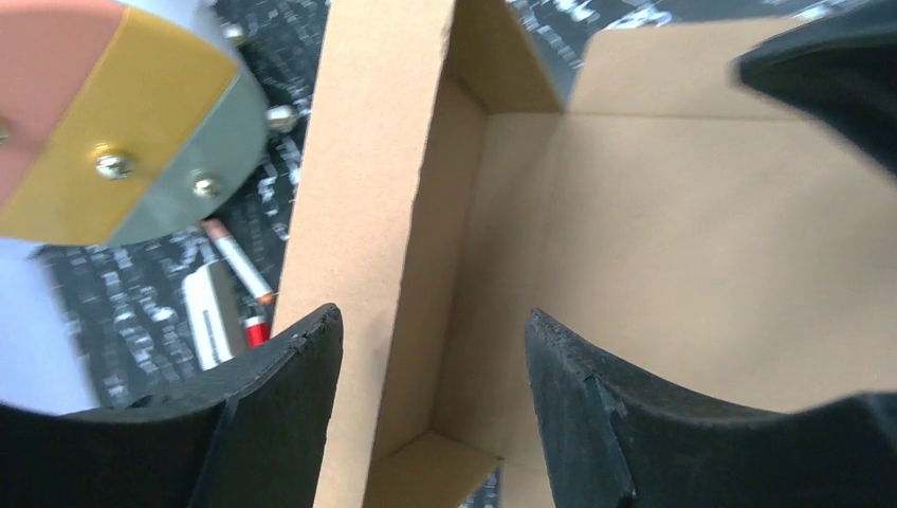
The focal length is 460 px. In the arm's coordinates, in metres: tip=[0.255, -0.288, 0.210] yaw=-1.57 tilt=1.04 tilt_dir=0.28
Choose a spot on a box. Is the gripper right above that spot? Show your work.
Box: at (656, 243)
Spot straight below the gripper: (553, 308)
Gap right in the image ≈ 0.067 m
Gap up in the image ≈ 0.041 m
Image right, in the arm's axes = (cos(yaw), sin(yaw)) = (cos(-1.57), sin(-1.57)) = (0.001, -1.000)
Image up, in the arm's axes = (-sin(yaw), cos(yaw)) = (1.000, 0.001)
Move = gap right · image right + gap up · image up = 0.067 · (0.001, -1.000) + 0.041 · (1.000, 0.001) = (0.041, -0.067) m
Target = tip + move = (0.255, -0.288) + (0.041, -0.067) = (0.296, -0.355) m
Distance to move = √(0.041² + (-0.067)²) = 0.079 m
Lined up (within 0.02 m)? 0.079 ≥ 0.02, so no
